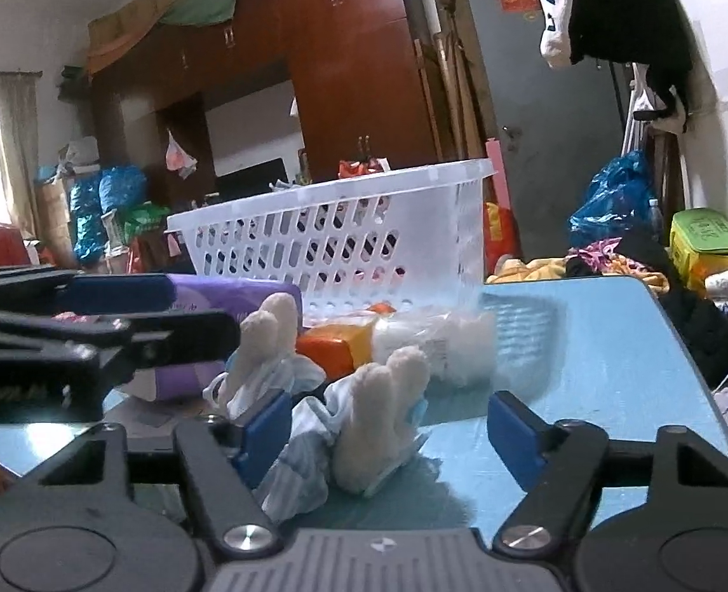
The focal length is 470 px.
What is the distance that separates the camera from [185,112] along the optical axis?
328.1 cm

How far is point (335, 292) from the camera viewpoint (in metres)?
0.367

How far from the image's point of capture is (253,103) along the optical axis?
3.288 m

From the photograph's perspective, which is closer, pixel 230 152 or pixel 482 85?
pixel 482 85

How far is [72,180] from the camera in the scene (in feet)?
10.273

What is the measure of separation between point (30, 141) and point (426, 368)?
4.256m

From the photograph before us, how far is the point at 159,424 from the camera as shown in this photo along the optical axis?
24.6 centimetres

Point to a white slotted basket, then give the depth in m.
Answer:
(346,236), 0.342 m

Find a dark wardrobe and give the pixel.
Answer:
(302, 71)

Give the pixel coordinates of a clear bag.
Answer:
(448, 338)

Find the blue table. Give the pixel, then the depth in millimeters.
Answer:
[587, 343], 300 millimeters

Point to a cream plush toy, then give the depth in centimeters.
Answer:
[377, 407], 18.0 centimeters

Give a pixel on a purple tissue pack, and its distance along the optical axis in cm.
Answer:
[224,287], 27.9 cm

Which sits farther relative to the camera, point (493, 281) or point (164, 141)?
point (164, 141)

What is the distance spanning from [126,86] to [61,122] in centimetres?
85.2

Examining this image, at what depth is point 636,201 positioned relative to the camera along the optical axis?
4.680 ft

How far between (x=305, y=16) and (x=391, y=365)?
114.33 inches

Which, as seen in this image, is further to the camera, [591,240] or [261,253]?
[591,240]

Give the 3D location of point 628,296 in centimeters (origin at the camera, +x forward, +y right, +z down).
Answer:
(36.9, 23.1, 0.2)

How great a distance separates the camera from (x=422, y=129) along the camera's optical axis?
248.3 centimetres

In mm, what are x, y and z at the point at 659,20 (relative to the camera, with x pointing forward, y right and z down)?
(998, 846, -796)

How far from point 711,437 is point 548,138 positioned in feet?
8.992

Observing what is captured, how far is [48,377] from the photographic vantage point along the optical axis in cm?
10.2
